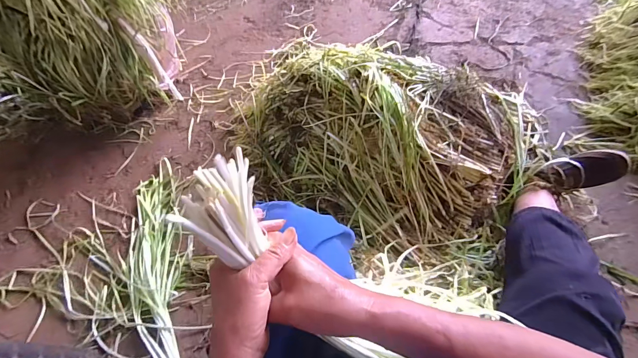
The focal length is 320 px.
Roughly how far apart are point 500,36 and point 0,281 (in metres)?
1.824

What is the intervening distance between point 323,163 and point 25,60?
84.2 centimetres

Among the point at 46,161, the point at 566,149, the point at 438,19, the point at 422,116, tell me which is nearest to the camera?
the point at 422,116

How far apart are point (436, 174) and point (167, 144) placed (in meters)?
0.860

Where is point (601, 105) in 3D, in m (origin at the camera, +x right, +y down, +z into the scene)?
(0.884, -0.231, 1.011)

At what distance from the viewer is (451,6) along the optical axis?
4.694ft

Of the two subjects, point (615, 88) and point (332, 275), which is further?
point (615, 88)

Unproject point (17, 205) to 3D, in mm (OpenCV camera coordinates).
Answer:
(-936, 83, 1001)

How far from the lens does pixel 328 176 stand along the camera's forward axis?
832mm

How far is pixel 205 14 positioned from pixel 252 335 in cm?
161.9

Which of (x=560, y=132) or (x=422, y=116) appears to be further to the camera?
(x=560, y=132)

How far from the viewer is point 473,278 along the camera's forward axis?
0.702 m

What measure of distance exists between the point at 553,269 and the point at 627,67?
924mm

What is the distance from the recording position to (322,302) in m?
0.287

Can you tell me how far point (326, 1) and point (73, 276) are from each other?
1.441 m

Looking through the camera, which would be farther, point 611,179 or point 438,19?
point 438,19

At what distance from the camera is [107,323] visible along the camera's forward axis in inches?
30.30

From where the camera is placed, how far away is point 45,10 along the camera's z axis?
2.545 ft

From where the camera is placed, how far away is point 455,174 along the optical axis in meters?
0.712

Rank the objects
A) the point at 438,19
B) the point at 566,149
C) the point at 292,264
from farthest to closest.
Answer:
the point at 438,19
the point at 566,149
the point at 292,264

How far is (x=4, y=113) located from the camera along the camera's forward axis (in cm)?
121.2

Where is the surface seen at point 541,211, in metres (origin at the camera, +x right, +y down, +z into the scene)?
(0.479, 0.070, 0.696)

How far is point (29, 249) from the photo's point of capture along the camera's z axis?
0.902m
